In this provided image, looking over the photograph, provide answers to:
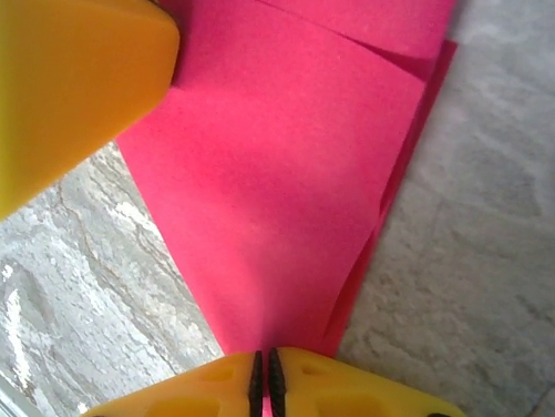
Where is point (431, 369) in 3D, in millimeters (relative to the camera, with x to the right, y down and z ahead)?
(26, 28, 75)

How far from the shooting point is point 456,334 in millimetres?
70

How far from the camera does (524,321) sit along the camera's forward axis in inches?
2.51

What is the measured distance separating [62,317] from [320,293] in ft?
0.335

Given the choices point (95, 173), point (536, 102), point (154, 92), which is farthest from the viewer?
point (95, 173)

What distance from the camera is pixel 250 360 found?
8.3 cm

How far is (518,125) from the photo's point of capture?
5.5cm

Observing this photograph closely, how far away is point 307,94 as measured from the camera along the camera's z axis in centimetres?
6.6

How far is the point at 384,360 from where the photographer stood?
0.261 feet

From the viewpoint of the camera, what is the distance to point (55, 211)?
0.118m

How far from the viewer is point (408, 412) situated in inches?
2.57

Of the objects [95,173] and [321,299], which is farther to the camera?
[95,173]

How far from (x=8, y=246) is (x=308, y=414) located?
4.89 inches

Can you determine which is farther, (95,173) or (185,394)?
(95,173)

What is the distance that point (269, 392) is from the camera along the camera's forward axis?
91 millimetres

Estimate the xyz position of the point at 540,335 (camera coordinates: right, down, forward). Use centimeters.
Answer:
(3.8, 1.8, 6.3)

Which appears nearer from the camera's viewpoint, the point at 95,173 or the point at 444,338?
the point at 444,338

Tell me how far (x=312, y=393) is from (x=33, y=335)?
0.132m

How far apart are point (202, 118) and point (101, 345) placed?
0.302 feet

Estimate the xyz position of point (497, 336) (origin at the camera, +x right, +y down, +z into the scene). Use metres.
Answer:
(0.034, 0.020, 0.067)

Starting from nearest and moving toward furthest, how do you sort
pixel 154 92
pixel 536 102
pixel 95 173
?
pixel 536 102
pixel 154 92
pixel 95 173

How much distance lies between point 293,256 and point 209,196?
0.020 meters

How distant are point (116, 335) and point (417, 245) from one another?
0.096 m
